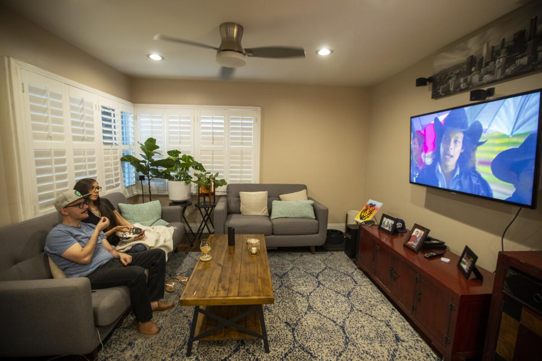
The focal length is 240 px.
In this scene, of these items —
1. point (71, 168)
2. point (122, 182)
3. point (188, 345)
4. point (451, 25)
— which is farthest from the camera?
point (122, 182)

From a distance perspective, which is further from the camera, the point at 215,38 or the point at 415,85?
the point at 415,85

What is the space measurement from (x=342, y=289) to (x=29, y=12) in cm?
387

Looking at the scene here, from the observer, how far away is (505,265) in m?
1.49

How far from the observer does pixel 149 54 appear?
9.73ft

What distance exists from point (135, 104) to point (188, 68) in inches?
50.0

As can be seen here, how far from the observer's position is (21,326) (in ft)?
4.91

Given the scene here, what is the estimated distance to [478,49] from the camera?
7.23 feet

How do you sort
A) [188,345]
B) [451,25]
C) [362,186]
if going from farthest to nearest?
[362,186], [451,25], [188,345]

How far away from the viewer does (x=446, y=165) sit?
231 cm

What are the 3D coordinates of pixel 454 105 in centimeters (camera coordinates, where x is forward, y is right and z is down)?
(248, 186, -76)

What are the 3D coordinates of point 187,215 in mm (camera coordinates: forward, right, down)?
(4352, -1482, 614)

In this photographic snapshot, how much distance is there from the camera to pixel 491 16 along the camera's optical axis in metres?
2.00

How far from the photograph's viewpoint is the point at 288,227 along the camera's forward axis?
3.45 meters

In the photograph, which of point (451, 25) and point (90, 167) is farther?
point (90, 167)

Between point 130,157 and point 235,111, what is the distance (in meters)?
1.77

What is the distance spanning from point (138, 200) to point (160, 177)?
0.95 metres

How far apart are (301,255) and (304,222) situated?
48 cm

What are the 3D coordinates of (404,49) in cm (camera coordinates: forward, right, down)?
(266, 145, -142)

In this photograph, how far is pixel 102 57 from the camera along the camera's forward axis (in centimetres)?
309

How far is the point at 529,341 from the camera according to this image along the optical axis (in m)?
1.36

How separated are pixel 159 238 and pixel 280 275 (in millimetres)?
1433

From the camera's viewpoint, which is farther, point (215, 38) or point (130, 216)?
point (130, 216)
